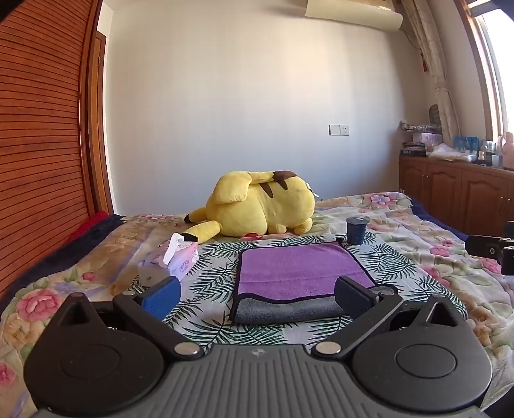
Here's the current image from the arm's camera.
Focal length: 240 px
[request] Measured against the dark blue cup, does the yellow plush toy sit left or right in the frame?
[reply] Left
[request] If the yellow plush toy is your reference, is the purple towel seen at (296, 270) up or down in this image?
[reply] Down
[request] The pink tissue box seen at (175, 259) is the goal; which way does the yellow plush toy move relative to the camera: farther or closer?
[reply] Closer
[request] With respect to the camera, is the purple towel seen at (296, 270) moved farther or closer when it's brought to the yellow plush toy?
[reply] Farther
